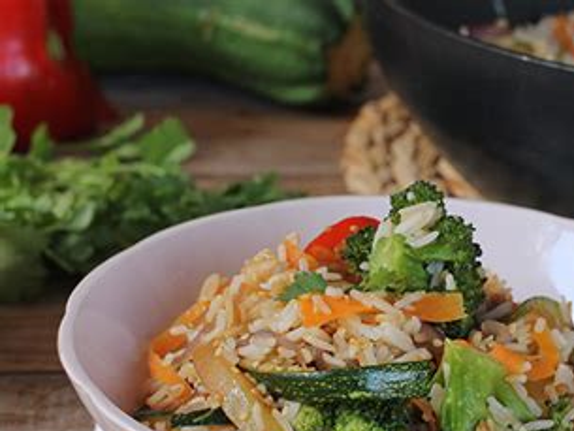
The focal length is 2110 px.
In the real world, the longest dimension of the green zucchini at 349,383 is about 4.5 cm.
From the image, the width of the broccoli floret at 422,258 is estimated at 3.6 cm.
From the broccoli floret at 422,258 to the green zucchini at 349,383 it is 4.3 cm.
